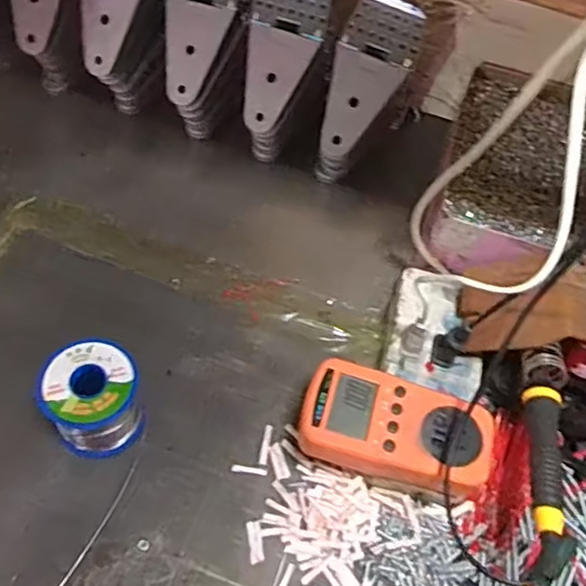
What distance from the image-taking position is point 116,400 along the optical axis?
0.414 meters

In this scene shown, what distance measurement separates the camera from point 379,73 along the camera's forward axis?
0.552m

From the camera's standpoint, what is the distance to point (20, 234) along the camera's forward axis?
1.798 feet

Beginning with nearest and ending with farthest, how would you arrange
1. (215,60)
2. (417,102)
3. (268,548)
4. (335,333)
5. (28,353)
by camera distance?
(268,548) < (28,353) < (335,333) < (215,60) < (417,102)

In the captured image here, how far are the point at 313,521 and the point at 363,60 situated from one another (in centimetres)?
38.8

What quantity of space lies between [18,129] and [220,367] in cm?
32.9

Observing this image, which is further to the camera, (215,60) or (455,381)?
(215,60)

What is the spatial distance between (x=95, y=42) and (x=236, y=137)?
160mm

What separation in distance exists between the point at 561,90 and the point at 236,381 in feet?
1.423

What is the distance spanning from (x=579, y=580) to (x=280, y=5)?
1.695 ft

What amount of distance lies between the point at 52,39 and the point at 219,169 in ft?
0.655

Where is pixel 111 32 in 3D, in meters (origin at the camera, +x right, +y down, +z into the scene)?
(-0.167, -0.240, 0.564)

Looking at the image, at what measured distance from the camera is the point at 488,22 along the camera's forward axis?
1.936 feet

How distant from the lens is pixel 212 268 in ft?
1.825

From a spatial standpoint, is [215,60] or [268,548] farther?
[215,60]

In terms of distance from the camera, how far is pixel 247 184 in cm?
61.2

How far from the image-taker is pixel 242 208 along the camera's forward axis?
59.3cm

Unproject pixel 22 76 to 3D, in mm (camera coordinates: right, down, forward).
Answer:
(-280, -225, 632)

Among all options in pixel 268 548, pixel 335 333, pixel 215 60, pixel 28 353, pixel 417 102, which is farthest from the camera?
pixel 417 102

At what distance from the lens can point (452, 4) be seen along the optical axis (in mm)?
584

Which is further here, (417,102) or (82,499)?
(417,102)

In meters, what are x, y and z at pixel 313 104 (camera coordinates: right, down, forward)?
(0.020, -0.185, 0.604)

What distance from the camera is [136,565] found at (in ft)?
1.354
